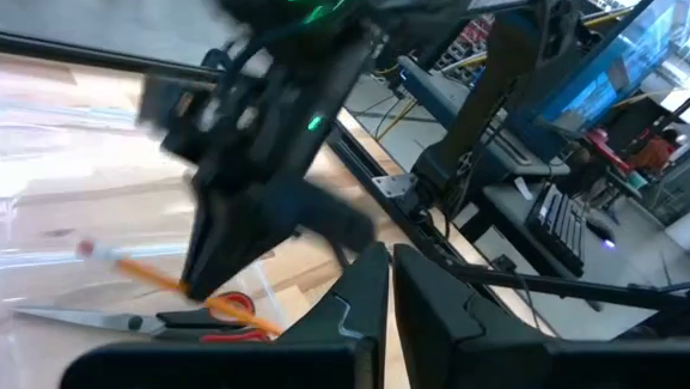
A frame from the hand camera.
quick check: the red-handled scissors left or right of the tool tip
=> left
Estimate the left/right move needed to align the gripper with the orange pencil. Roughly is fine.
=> 25 centimetres left
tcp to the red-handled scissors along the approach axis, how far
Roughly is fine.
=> around 19 centimetres
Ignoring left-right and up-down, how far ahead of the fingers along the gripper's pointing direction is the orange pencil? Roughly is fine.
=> around 22 centimetres
